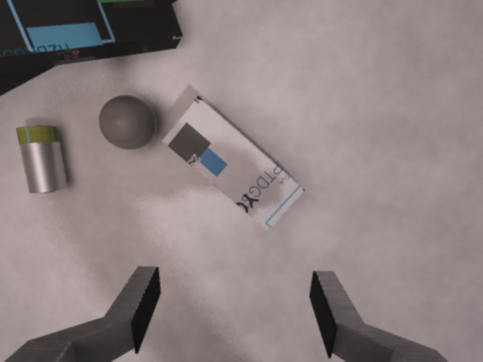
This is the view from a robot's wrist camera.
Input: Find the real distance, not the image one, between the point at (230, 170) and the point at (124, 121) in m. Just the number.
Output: 0.078
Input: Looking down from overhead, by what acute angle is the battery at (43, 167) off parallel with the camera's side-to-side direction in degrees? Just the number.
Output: 85
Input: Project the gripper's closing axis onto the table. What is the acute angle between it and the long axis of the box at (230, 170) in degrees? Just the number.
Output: 39
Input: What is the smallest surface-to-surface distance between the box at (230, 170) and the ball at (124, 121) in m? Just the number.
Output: 0.014
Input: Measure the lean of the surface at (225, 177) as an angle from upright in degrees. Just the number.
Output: 90
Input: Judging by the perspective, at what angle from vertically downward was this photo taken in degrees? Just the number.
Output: 8
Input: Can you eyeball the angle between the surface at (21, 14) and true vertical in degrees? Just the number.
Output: 58
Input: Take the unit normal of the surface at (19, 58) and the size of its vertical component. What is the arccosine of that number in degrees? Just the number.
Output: 89
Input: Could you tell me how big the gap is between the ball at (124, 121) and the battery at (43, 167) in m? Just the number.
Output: 0.043
